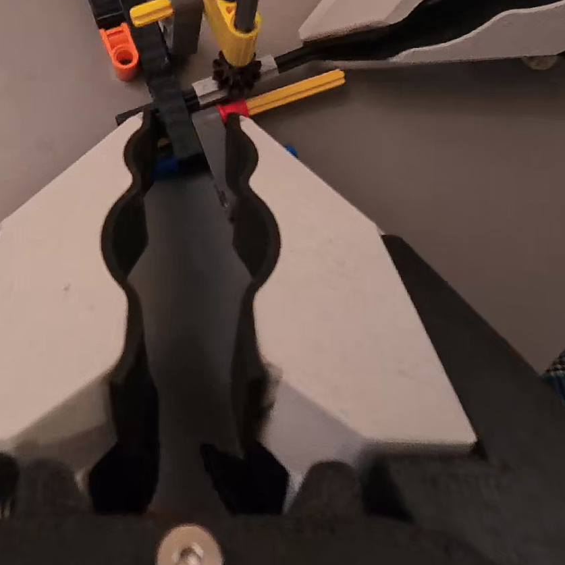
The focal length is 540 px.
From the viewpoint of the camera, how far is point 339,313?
8.3 centimetres

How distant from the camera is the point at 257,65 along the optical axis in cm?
13.6

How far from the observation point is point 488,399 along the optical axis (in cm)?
7.6

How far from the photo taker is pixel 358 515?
0.06 metres

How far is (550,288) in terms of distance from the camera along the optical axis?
176mm

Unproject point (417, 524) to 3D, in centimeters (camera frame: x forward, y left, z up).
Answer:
(6.4, -1.2, -2.3)

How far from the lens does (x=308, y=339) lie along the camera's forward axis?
3.12 inches

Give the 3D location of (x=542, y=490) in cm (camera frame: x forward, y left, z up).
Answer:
(6.9, -2.6, -2.1)

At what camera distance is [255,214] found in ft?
0.33

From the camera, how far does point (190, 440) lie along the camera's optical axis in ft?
0.48

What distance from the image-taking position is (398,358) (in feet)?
0.26

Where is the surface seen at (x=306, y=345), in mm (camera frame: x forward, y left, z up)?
(79, -2, -8)
